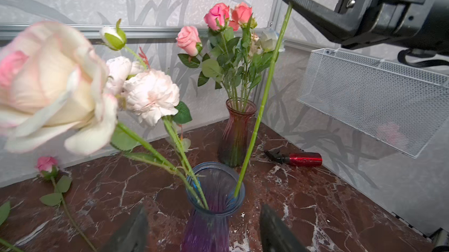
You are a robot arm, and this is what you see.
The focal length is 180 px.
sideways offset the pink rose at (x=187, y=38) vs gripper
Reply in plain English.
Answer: 3.0 cm to the left, approximately.
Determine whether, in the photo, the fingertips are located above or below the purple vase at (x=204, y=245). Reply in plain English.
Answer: The fingertips appear above the purple vase at (x=204, y=245) in the photo.
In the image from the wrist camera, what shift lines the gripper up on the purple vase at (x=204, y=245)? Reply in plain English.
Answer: Correction is 0.6 cm to the right and 26.9 cm down.
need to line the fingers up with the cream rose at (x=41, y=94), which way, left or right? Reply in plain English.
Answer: The cream rose at (x=41, y=94)? left.
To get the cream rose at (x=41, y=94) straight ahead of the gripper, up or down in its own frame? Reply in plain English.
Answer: In gripper coordinates, pointing straight at the cream rose at (x=41, y=94) requires the gripper to move up.
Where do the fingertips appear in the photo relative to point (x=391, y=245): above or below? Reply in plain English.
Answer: The fingertips appear above point (x=391, y=245) in the photo.
